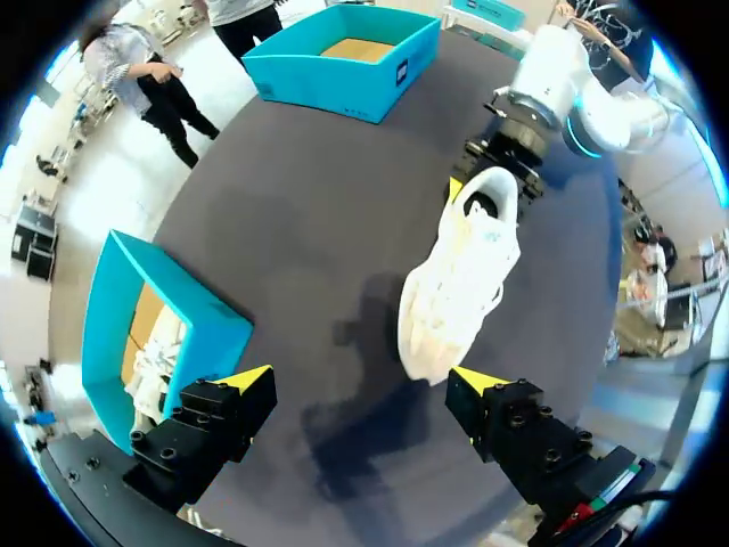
If you measured from the camera, would the spot at (x=271, y=416) or the spot at (x=406, y=83) be closer? Tell me briefly.
The spot at (x=271, y=416), by the look of it.

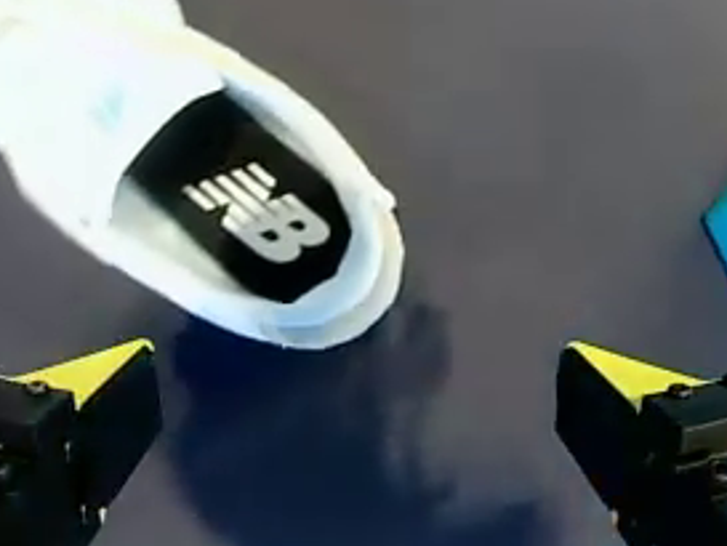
If you measured from the camera, would the spot at (x=648, y=123) or the spot at (x=99, y=398) be closer? Tell me briefly.
The spot at (x=99, y=398), by the look of it.

